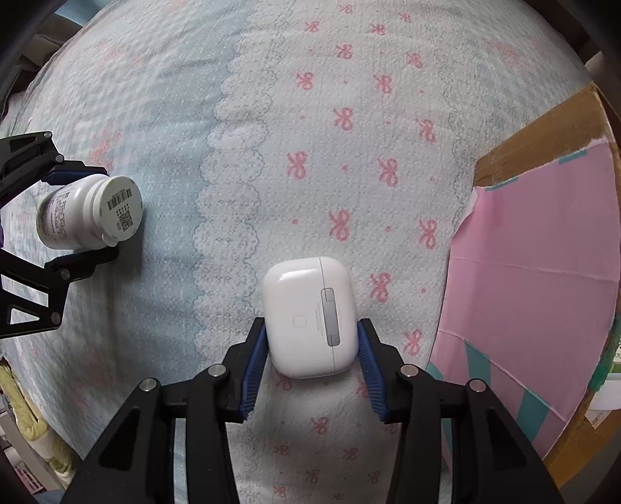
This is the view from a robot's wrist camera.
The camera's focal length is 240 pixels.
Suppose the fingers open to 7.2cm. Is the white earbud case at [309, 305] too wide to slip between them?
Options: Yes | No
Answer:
No
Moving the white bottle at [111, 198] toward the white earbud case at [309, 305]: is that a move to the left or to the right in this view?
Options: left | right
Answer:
right
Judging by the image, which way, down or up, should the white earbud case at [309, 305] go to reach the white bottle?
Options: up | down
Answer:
up
